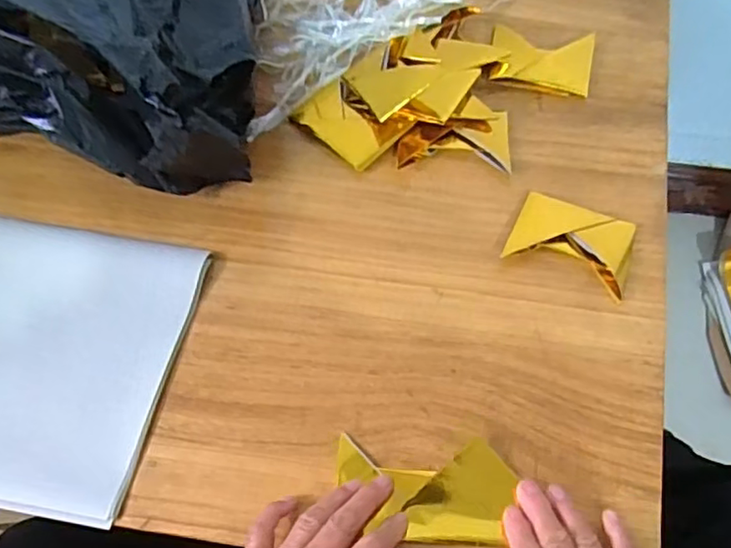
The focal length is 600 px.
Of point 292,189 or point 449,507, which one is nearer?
point 449,507

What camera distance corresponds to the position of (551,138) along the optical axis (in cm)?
54.9

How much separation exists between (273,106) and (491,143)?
0.203 meters

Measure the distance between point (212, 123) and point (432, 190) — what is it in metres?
0.185

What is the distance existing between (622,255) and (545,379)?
0.419 ft

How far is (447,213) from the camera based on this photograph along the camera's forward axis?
52.3cm

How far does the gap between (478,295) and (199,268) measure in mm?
224

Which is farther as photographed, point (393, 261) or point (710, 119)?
point (710, 119)

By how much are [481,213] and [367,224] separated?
98 millimetres

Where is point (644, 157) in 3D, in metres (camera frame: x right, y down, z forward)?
(0.248, -0.103, 0.527)

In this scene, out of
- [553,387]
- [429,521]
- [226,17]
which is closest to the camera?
[429,521]

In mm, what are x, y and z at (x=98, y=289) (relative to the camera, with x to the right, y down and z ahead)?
(-207, 16, 510)

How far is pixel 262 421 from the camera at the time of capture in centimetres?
44.5

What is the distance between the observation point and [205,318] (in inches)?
19.35

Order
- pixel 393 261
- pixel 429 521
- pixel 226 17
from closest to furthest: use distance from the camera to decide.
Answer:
1. pixel 429 521
2. pixel 393 261
3. pixel 226 17

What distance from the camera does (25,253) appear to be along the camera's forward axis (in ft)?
1.747

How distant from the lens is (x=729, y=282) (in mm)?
954

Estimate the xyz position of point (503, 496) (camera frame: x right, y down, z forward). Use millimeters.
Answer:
(96, 155, 398)

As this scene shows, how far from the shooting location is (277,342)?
47.8 centimetres

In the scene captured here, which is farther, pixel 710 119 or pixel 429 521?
pixel 710 119

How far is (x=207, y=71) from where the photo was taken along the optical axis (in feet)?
1.709

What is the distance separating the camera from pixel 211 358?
47.5 centimetres

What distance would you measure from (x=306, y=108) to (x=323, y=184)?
0.280ft
